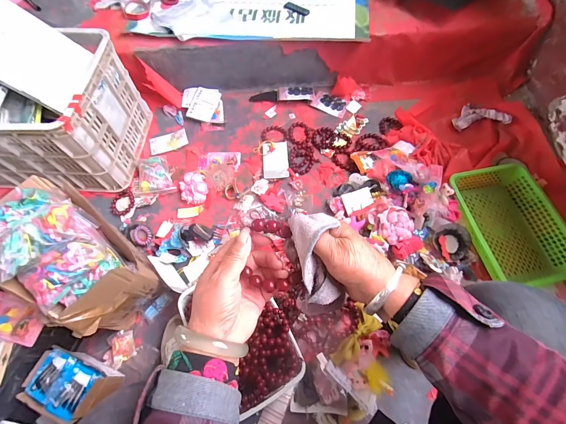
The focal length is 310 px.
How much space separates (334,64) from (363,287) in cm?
96.4

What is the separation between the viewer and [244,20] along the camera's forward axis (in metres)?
1.033

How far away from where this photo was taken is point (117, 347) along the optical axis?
0.739 meters

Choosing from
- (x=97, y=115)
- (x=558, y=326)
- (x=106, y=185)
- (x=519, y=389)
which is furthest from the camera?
(x=106, y=185)

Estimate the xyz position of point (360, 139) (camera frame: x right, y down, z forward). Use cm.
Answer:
(25.9, -24.5, 102.5)

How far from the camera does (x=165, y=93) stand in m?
1.069

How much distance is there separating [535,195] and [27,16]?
4.732 ft

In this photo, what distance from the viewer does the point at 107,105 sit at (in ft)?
2.808

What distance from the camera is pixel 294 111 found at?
3.601 feet

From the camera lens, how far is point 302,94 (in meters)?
1.098

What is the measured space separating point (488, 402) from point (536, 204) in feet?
2.712

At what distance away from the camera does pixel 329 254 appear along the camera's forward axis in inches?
11.94

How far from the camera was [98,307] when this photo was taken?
0.600 m

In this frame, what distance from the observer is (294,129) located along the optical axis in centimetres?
106.1

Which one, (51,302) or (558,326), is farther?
(51,302)

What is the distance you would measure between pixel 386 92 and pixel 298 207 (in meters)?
0.599

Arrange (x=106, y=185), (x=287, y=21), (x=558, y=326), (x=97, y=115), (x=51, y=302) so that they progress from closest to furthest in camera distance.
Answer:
1. (x=558, y=326)
2. (x=51, y=302)
3. (x=97, y=115)
4. (x=106, y=185)
5. (x=287, y=21)

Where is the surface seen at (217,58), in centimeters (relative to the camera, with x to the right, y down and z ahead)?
(-22.4, -52.1, 103.7)

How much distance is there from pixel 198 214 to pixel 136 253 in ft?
0.658

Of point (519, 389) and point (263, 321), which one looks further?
point (263, 321)

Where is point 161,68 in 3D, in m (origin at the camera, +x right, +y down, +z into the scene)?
(-0.415, -0.488, 1.042)

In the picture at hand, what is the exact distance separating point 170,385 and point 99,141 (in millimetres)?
767
